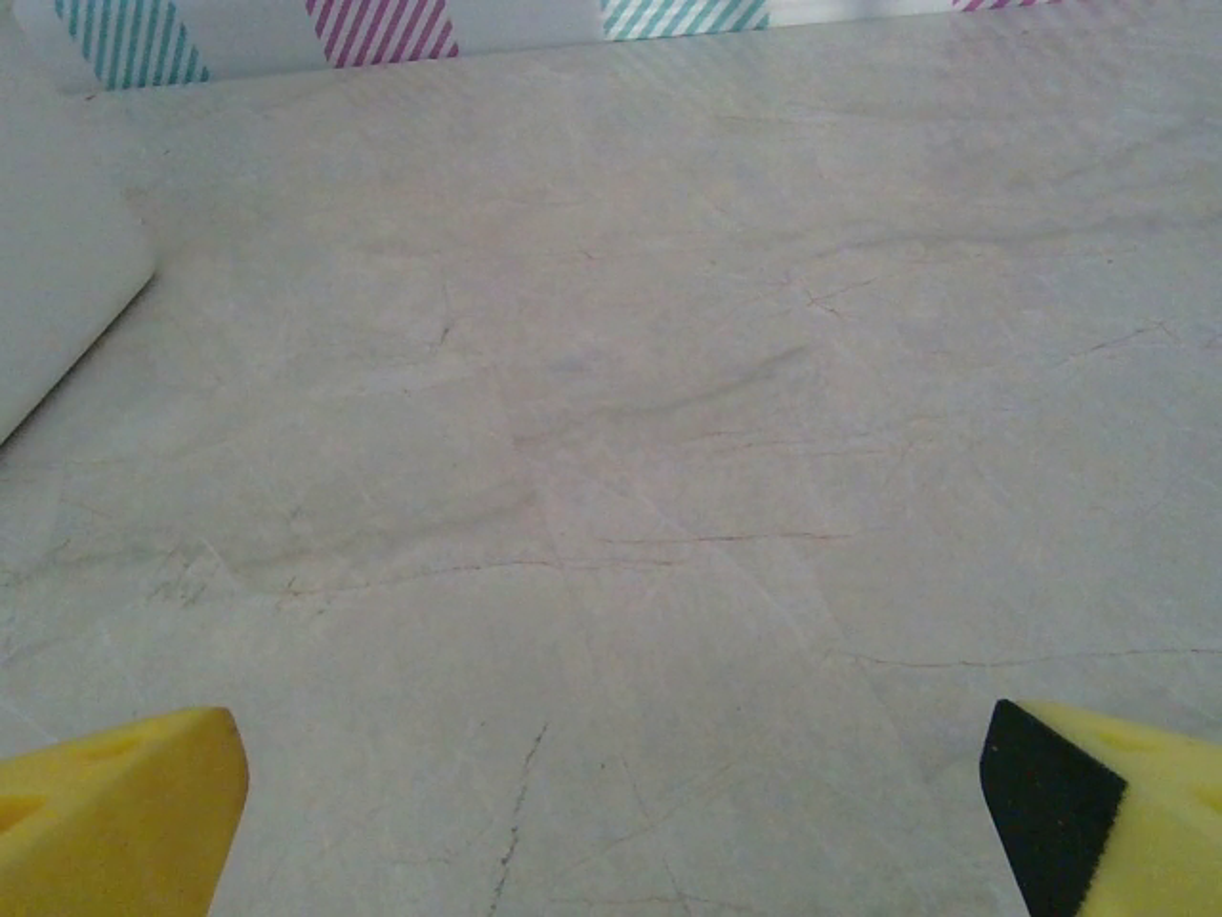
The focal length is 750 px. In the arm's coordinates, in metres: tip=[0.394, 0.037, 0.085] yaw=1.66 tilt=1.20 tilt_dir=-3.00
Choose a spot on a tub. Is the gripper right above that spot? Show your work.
Tub: at (58, 268)
Going straight down, the gripper lands at: (663, 884)
Gap right in the picture ≈ -0.208 m
Gap up in the picture ≈ 0.198 m
Picture right, in the arm's axes = (cos(yaw), sin(yaw)) = (cos(1.66), sin(1.66)) = (-0.089, 0.996)
Picture up, in the arm's axes = (-sin(yaw), cos(yaw)) = (-0.996, -0.089)
Move = gap right × picture right + gap up × picture up = -0.208 × (-0.089, 0.996) + 0.198 × (-0.996, -0.089) = (-0.179, -0.225) m
New position = tip + move = (0.394, 0.037) + (-0.179, -0.225) = (0.215, -0.188) m
Length of the move = √((-0.179)² + (-0.225)²) = 0.288 m
Lined up (within 0.02 m)? 0.288 ≥ 0.02, so no
